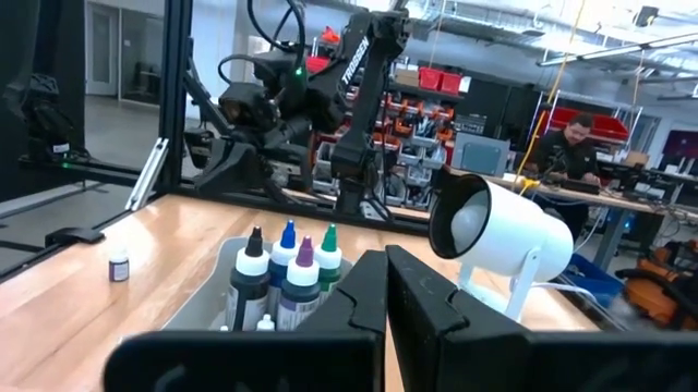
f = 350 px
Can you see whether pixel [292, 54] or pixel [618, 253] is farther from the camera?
pixel [618, 253]
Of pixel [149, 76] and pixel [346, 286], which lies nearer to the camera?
pixel [346, 286]
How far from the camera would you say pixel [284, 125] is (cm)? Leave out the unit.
47.0
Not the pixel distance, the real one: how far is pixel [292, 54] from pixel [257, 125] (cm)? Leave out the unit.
11.2
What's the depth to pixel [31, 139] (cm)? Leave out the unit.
66.5
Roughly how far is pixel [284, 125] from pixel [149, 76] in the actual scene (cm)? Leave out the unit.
507.3
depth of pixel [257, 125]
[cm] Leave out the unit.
42.5
